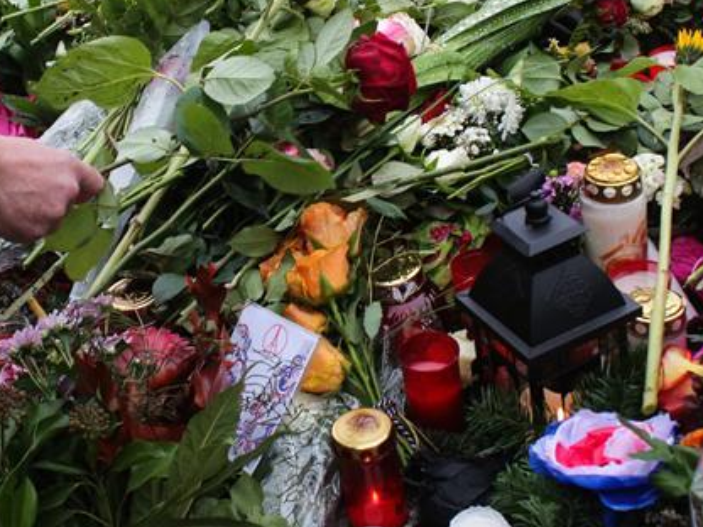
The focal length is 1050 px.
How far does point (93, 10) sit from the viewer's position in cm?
192

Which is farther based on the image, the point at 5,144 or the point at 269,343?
the point at 269,343

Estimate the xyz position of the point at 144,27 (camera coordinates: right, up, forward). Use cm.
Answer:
(-38, 43, 189)

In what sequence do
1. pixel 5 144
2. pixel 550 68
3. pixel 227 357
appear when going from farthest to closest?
1. pixel 550 68
2. pixel 227 357
3. pixel 5 144

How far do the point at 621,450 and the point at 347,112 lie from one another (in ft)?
2.55

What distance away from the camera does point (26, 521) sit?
1.11 metres

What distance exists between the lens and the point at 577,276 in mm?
1273

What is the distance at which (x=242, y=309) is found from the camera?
159cm

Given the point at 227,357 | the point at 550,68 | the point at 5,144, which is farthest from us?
the point at 550,68

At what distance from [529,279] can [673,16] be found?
974mm

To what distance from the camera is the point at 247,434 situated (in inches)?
56.5

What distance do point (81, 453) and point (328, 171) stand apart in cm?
57

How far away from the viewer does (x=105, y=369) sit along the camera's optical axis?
4.22 ft

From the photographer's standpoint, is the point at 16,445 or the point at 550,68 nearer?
the point at 16,445

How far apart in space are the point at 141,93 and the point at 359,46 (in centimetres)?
44

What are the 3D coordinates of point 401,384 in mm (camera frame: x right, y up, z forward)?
(70, -173, 1542)

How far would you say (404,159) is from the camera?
1736 mm

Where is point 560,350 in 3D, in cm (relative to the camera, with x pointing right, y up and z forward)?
(24, -10, 127)

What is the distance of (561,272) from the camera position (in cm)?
127

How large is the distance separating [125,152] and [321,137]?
33 centimetres

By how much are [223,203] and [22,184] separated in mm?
573

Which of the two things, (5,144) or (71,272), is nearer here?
(5,144)

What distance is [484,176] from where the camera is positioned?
1655 millimetres
